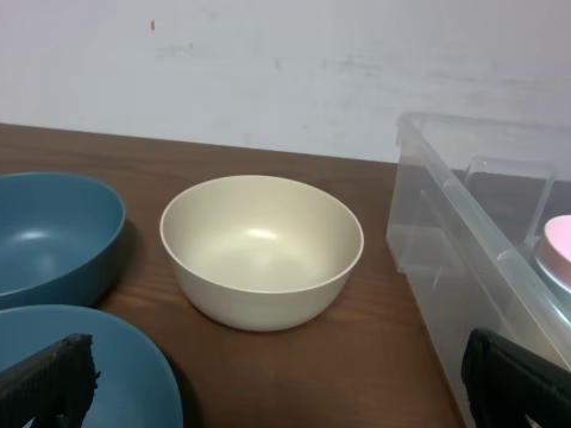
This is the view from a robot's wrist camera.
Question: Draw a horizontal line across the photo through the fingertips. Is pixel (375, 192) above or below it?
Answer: Above.

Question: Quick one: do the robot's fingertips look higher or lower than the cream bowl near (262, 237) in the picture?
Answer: Lower.

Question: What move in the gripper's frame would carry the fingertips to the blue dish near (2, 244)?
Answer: Left by 25.1 cm, then down by 11.0 cm, then forward by 23.7 cm.

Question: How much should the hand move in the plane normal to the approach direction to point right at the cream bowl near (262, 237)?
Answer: Left by 1.0 cm, then down by 12.4 cm.

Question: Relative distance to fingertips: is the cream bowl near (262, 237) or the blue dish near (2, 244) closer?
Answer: The cream bowl.

